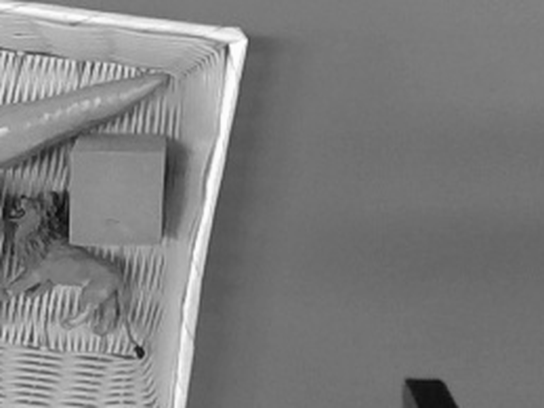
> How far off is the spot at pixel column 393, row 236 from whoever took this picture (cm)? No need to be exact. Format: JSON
{"result_cm": 61}
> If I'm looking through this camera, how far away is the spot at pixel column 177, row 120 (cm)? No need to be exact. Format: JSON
{"result_cm": 57}
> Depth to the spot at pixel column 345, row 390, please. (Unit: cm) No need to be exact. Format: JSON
{"result_cm": 65}
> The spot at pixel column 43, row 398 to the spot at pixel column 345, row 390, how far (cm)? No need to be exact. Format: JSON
{"result_cm": 23}
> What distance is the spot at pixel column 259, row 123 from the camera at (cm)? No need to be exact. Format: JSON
{"result_cm": 58}
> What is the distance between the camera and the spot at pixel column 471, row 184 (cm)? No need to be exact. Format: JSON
{"result_cm": 60}
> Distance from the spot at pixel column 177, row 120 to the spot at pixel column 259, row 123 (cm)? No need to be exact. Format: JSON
{"result_cm": 6}
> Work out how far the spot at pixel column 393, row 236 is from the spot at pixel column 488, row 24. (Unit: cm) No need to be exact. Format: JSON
{"result_cm": 17}
